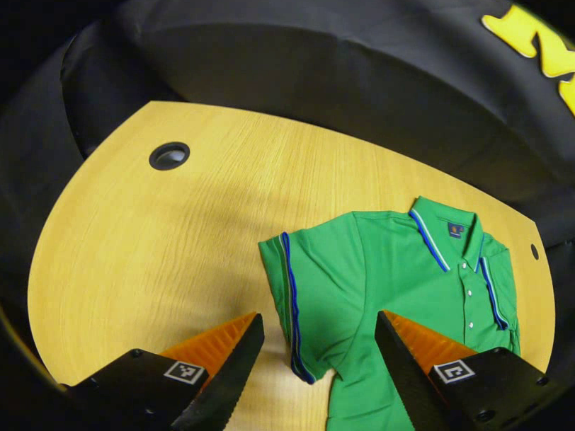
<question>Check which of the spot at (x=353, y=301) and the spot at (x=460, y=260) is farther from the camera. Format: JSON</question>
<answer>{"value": "spot at (x=460, y=260)"}</answer>
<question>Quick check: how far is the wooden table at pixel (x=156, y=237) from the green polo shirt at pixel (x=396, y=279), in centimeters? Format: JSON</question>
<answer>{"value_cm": 25.1}</answer>
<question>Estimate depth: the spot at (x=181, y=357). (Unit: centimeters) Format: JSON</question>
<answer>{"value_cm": 8.0}</answer>
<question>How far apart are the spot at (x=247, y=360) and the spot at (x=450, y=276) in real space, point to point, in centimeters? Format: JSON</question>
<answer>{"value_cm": 25.9}</answer>
